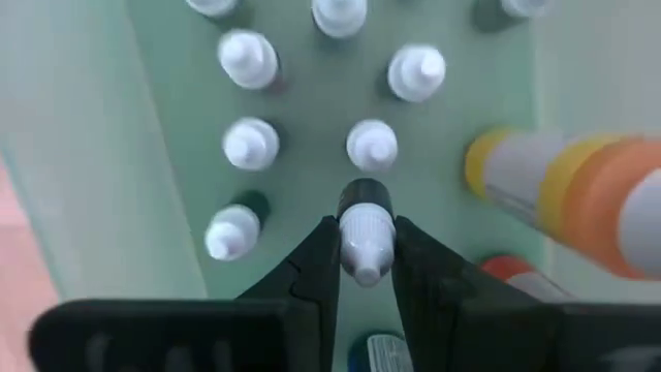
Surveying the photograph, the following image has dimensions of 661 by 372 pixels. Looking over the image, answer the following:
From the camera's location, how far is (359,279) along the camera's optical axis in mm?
88

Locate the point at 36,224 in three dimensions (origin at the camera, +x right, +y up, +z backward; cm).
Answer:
(-14.3, -2.0, -16.2)

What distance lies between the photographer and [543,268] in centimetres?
17.8

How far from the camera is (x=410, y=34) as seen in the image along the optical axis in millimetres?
155

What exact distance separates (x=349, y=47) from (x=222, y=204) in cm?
9.6

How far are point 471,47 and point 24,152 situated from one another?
0.216 m

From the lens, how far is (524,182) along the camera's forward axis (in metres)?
0.121

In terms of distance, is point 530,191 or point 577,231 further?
point 530,191

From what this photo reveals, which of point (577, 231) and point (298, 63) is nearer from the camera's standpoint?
point (577, 231)

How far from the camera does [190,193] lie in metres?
0.161

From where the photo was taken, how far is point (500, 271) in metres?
0.163

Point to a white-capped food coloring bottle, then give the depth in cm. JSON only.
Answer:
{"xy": [364, 229], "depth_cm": 9.5}

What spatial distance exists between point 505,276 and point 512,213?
0.133 ft

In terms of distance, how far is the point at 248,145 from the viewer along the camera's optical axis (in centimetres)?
12.3

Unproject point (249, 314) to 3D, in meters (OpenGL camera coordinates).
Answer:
(-0.008, -0.014, -0.035)

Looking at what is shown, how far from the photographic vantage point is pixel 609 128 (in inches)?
6.65

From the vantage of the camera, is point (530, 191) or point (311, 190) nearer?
point (530, 191)

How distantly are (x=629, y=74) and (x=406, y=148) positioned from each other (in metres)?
0.118
